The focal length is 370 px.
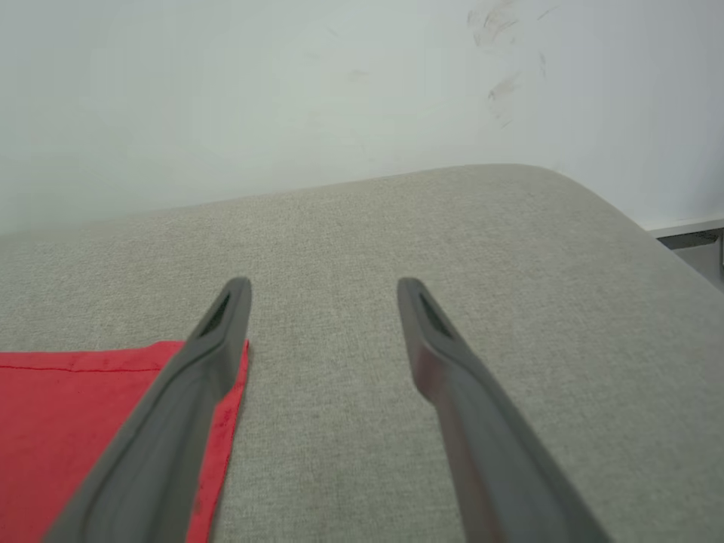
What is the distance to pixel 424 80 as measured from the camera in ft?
1.646

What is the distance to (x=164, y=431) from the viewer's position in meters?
0.059

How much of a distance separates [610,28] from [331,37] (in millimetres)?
370

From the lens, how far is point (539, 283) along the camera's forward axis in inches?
10.04

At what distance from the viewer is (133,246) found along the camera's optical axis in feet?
1.007

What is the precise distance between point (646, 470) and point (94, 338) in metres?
0.308

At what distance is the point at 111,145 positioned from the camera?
0.473 meters

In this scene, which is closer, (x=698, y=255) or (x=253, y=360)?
(x=253, y=360)

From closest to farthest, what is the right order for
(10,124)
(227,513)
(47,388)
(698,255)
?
(227,513), (47,388), (10,124), (698,255)

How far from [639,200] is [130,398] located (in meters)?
0.810

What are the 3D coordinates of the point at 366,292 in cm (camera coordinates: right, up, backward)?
(0.3, -1.4, -24.9)

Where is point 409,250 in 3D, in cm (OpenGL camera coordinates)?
(3.5, 1.6, -28.3)

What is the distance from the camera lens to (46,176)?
1.577 ft

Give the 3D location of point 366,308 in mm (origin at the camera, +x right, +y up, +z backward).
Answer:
(3, -24, -237)

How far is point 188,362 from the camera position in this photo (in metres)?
0.072

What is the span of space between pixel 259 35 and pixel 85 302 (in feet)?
1.217

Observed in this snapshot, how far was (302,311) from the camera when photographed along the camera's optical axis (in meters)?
0.237

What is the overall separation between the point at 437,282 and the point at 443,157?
37.5 centimetres

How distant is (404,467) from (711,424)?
5.91 inches

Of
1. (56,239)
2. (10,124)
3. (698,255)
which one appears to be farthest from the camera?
(698,255)

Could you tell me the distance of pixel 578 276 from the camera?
26.2 cm

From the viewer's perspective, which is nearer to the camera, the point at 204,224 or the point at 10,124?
the point at 204,224

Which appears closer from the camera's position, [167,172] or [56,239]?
[56,239]
